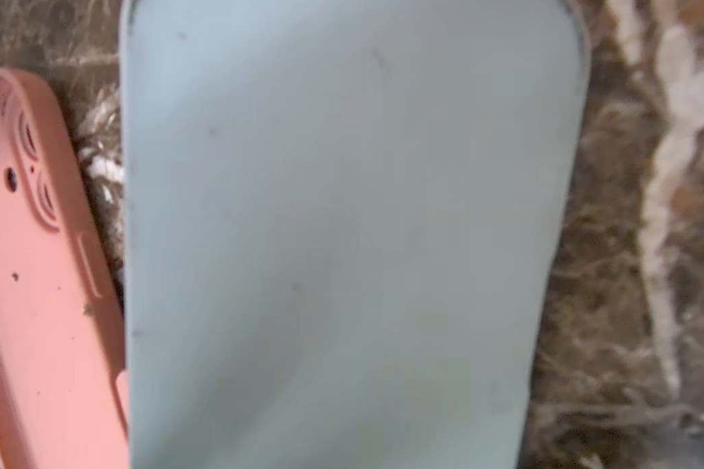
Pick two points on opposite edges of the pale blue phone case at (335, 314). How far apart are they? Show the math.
True size ≈ 7.3 cm
Endpoints: (126, 314), (540, 314)
Size in the image = 540 - 126 = 414 px
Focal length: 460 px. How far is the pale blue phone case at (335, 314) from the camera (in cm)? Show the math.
Distance from the camera = focal length × true size / size in the image = 460 × 7.3 / 414 = 8.1 cm
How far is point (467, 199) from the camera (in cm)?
7.7
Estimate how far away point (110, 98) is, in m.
0.126
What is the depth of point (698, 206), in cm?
7.6
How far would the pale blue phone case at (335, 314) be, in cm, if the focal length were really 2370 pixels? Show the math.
Distance from the camera = focal length × true size / size in the image = 2370 × 7.3 / 414 = 41.8 cm
